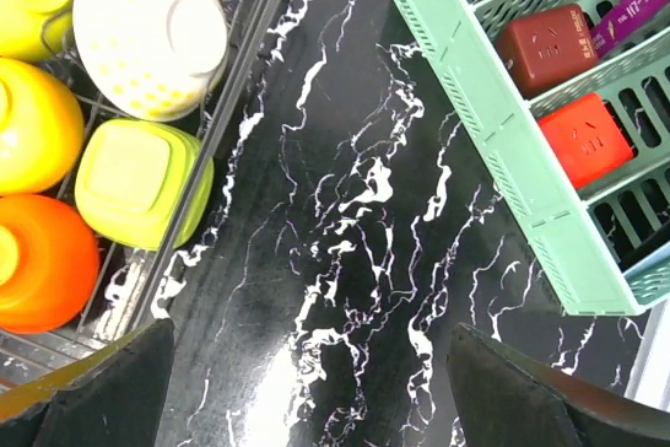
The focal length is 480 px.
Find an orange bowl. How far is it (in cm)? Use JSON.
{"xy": [25, 253], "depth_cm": 32.8}
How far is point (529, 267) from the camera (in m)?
0.412
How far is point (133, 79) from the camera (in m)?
0.316
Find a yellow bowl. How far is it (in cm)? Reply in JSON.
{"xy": [5, 123], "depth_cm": 34.2}
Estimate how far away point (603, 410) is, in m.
0.080
